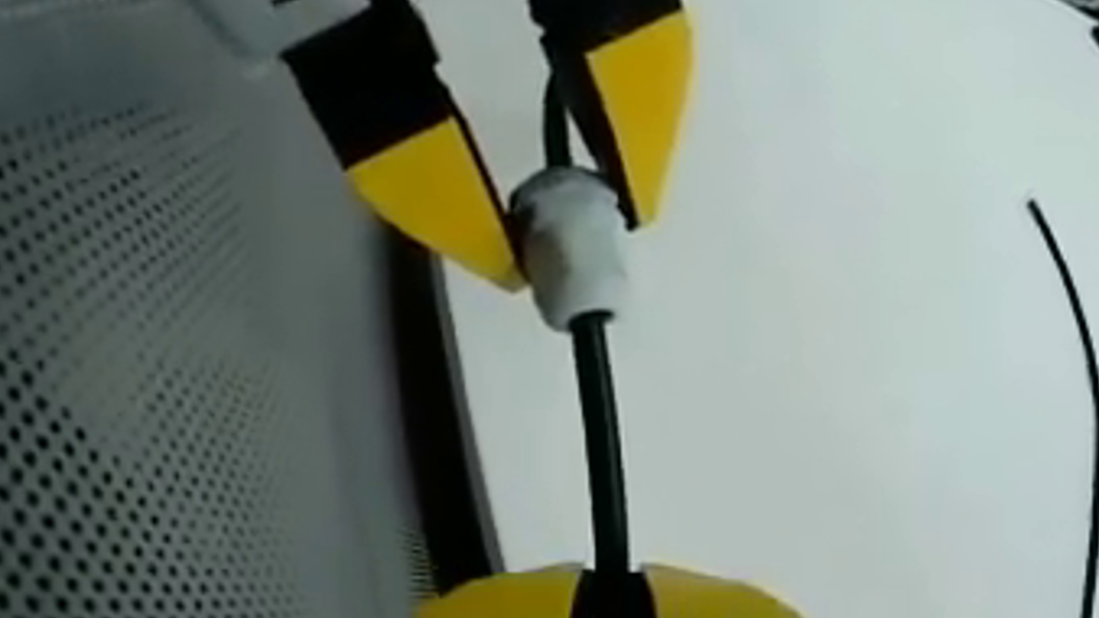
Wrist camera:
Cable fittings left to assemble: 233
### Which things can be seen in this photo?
Yellow and black gripper fingers, a pale cylindrical fitting, black cables, a perforated panel and a white surface

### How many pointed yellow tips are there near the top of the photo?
Two

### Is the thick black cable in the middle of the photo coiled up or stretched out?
It is stretched out, running nearly straight.

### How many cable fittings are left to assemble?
233 fittings

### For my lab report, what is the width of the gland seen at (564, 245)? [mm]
roughly 19mm

